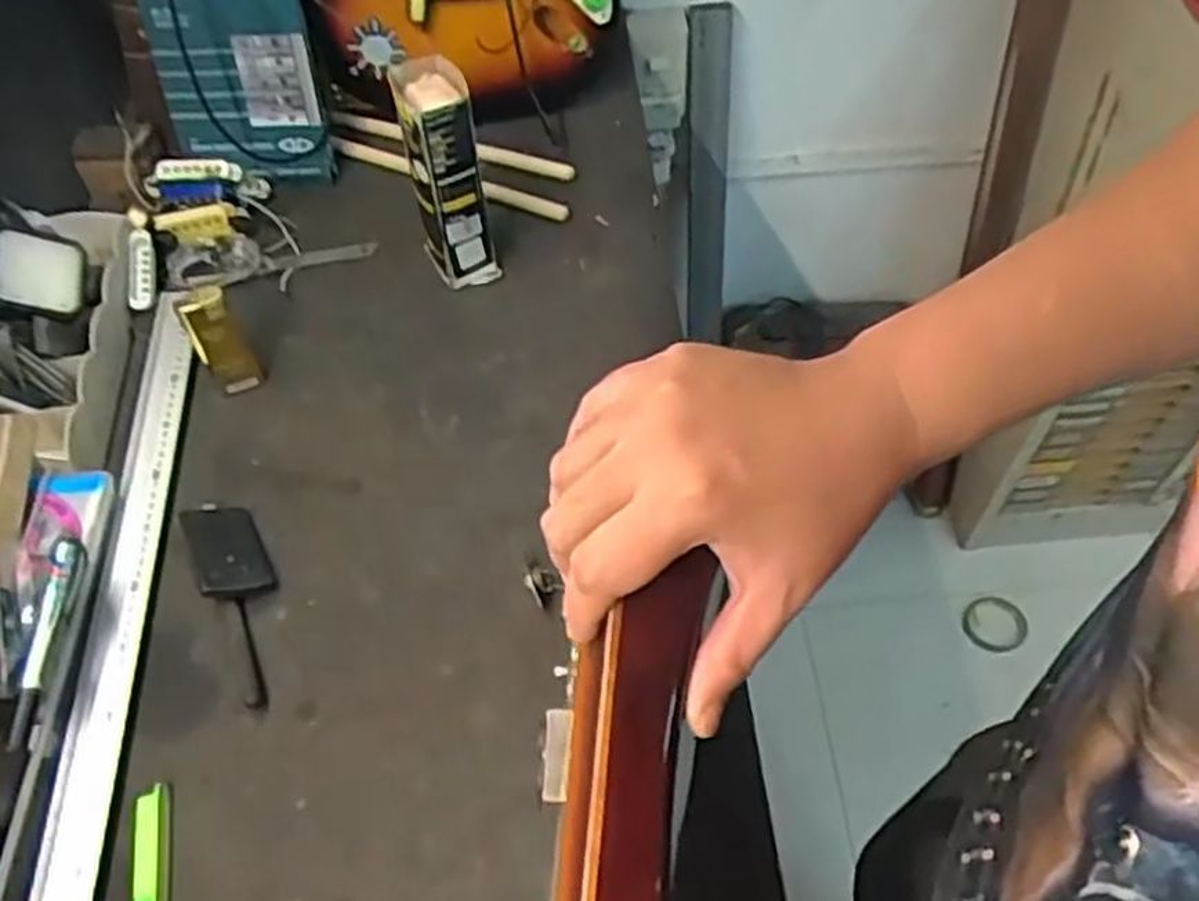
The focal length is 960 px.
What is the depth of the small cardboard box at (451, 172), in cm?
83.4
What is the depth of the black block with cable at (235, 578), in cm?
70.2
